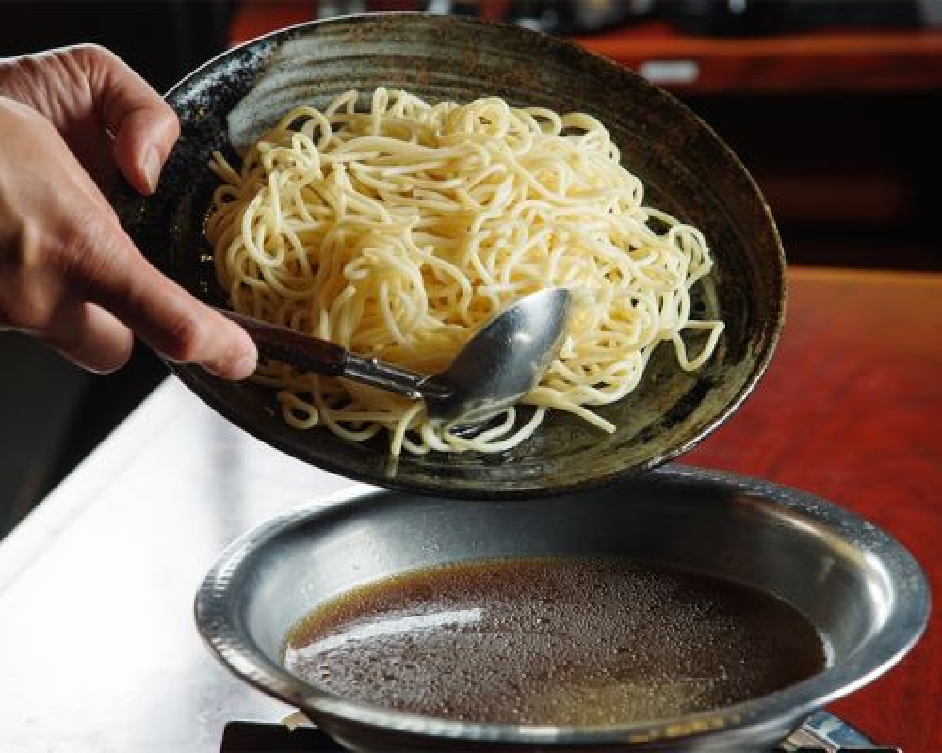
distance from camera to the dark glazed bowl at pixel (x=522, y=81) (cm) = 92.0
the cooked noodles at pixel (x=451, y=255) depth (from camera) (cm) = 85.9
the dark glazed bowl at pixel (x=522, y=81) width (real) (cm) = 23.4
